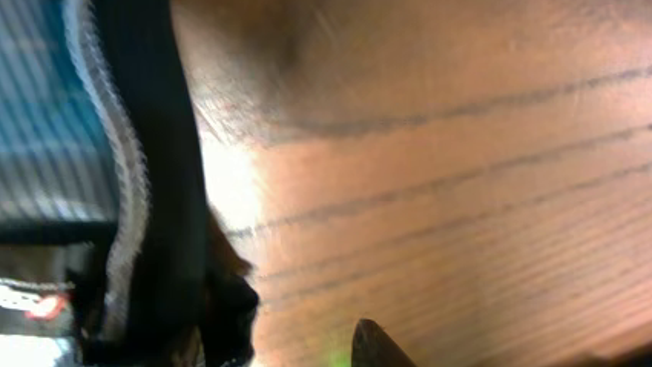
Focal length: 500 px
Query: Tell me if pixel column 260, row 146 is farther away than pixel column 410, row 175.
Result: no
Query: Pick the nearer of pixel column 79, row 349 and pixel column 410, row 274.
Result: pixel column 79, row 349
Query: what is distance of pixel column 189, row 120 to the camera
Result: 4.2 inches
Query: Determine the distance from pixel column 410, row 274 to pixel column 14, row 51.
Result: 4.9 inches
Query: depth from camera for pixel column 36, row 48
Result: 3.4 inches
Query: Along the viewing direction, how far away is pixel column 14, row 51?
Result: 3.4 inches
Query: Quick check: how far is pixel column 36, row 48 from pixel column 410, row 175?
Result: 3.8 inches
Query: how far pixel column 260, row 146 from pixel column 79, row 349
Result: 2.5 inches
